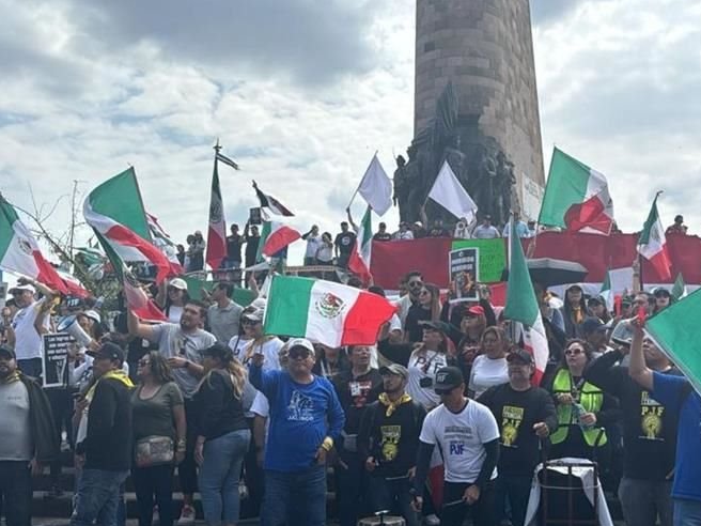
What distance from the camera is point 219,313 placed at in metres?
9.46

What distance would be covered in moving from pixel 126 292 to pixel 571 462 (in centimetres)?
429

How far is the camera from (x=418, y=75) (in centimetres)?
2950

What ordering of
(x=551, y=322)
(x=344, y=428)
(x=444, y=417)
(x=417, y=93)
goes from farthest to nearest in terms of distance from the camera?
(x=417, y=93), (x=551, y=322), (x=344, y=428), (x=444, y=417)

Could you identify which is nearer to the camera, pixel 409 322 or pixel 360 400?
pixel 360 400

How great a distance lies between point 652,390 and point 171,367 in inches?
176

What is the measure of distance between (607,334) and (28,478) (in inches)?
207

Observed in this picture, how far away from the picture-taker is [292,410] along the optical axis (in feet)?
21.7

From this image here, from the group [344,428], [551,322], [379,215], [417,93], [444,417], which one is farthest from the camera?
[417,93]

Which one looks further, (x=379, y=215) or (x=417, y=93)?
(x=417, y=93)

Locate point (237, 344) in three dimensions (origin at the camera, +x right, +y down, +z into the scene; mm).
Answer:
(-1158, 841, 8603)

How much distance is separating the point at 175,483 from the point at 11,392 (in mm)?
2072

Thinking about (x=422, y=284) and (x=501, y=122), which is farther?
(x=501, y=122)

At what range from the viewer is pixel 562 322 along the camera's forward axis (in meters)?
9.73

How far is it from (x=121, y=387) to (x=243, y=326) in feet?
6.11

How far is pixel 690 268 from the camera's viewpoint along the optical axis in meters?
16.4

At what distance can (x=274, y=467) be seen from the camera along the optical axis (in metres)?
6.50

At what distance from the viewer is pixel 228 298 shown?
31.5 feet

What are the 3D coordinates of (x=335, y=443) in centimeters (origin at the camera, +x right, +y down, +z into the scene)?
(-13, 149, 693)

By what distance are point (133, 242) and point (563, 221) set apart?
574 centimetres

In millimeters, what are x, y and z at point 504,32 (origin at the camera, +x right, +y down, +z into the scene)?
(5565, -8295, 30205)

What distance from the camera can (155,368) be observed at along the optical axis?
720 cm

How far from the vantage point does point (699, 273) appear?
1645cm
